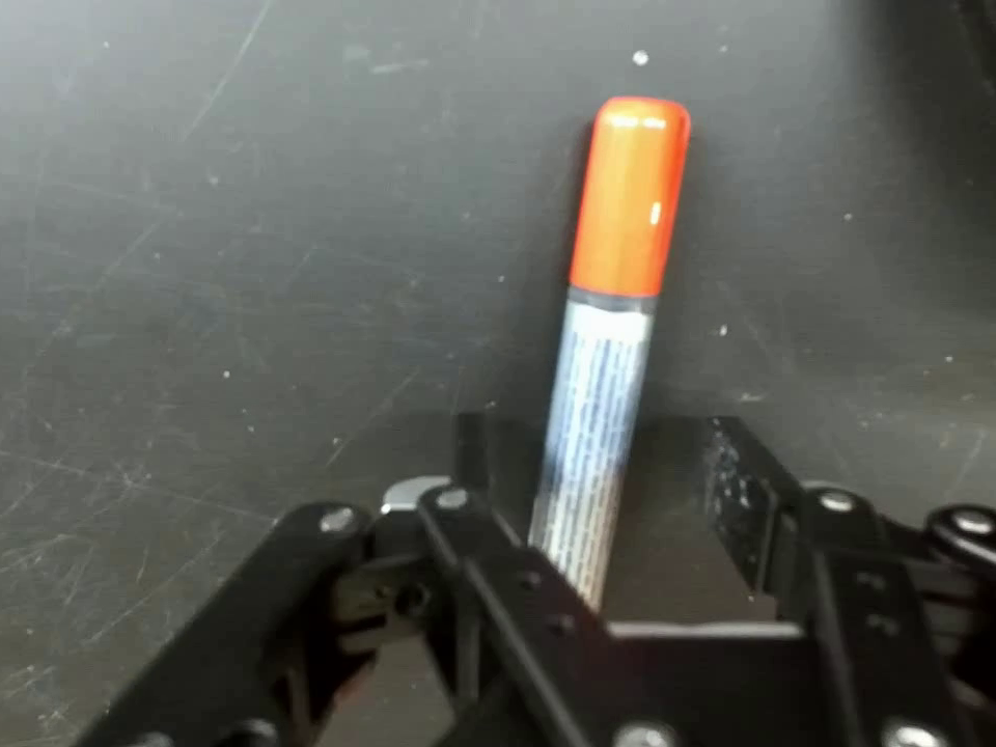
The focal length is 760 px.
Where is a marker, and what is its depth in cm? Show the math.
Position in the image: (606, 337)
Endpoints: (560, 342), (647, 357)
Apparent size = √((647 − 560)² + (357 − 342)²) = 88 px
Real size ≈ 1.8 cm
Distance = focal length × real size ÷ apparent size = 760 × 1.8 ÷ 88 = 15.5 cm
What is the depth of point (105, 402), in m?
0.18
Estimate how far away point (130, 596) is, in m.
0.20
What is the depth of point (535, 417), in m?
0.17
